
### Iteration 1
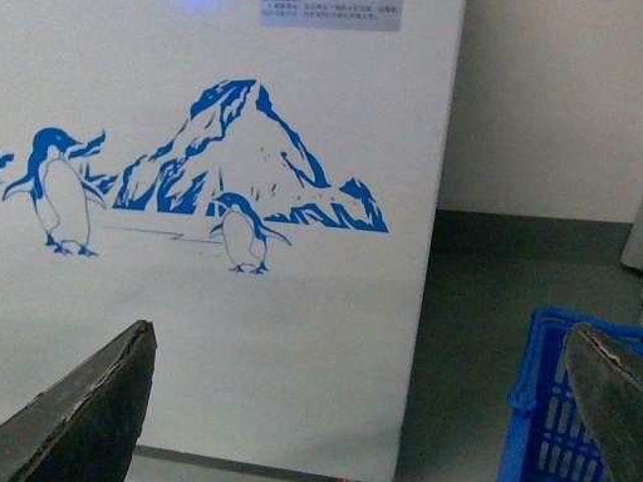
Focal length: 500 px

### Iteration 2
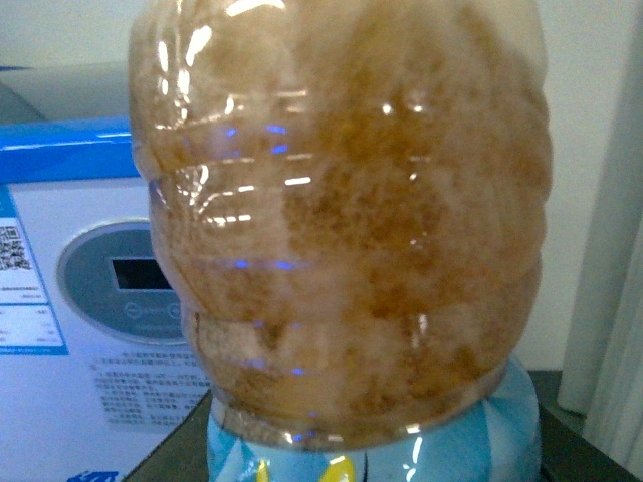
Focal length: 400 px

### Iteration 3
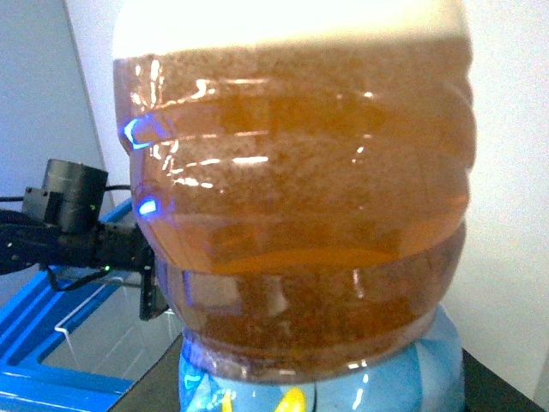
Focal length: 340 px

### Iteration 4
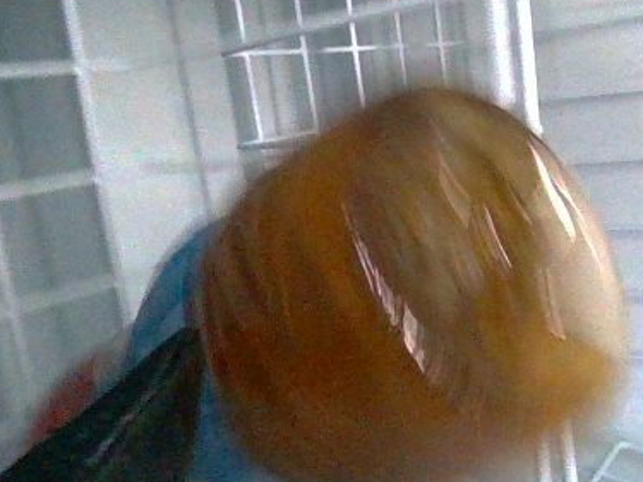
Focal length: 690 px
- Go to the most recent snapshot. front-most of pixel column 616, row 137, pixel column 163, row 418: pixel column 163, row 418
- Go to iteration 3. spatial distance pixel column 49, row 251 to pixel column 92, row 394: 18.2 centimetres
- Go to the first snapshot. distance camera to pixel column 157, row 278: 49.4 centimetres
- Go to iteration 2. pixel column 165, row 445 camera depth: 7.0 centimetres
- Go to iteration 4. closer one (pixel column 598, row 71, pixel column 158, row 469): pixel column 158, row 469
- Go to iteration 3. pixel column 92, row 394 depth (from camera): 38.7 centimetres
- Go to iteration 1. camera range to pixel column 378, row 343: 50.3 centimetres
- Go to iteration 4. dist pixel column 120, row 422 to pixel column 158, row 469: 1.1 centimetres
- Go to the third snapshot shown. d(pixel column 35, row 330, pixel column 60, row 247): 27.9 centimetres
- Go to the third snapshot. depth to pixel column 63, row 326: 55.0 centimetres
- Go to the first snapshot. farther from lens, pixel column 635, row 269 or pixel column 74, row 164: pixel column 635, row 269
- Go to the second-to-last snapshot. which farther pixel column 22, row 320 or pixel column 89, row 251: pixel column 22, row 320
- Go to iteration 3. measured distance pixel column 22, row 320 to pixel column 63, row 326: 6.4 centimetres
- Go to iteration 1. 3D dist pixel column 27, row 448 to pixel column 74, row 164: 42.8 centimetres
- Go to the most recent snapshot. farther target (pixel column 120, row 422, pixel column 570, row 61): pixel column 570, row 61
